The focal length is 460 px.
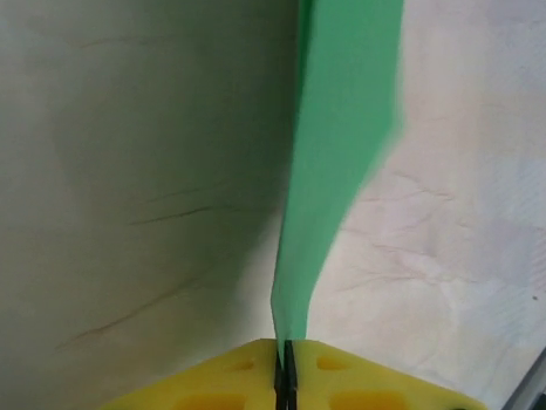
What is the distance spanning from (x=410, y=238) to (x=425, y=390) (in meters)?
0.106

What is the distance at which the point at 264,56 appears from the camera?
102 mm

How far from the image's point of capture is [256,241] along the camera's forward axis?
0.110 m

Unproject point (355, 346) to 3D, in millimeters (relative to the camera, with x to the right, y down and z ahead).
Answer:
(27, 47, 153)

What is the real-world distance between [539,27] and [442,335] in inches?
7.02

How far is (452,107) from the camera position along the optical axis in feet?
0.589

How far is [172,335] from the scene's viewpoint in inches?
3.80

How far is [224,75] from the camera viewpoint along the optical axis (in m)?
0.095

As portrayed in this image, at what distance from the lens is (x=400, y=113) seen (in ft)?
0.493

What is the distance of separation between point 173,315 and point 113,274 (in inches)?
0.70

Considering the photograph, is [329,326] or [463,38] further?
[463,38]

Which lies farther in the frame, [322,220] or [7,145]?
[322,220]

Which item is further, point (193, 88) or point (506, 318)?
point (506, 318)

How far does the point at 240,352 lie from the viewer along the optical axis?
83 mm

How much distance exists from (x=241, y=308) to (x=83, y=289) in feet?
0.133

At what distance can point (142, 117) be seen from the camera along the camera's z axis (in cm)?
8.3

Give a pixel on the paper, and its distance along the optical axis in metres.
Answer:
[347, 82], 0.125 metres

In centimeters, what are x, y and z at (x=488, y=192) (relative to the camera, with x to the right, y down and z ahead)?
(10.7, -0.6, 22.6)
